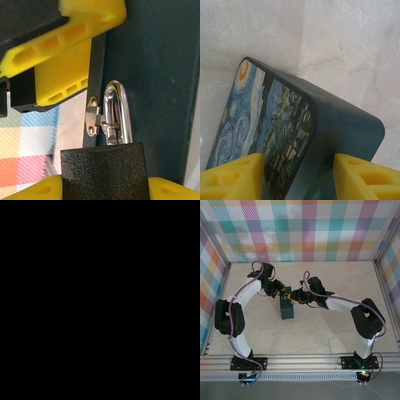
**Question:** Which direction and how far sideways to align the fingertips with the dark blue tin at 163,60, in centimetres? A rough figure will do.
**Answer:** Right by 2 centimeters.

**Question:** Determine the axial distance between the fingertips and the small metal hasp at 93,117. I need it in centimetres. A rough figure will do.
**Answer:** Around 4 centimeters.

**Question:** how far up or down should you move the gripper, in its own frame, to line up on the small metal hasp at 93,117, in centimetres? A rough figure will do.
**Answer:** Up by 1 centimeter.

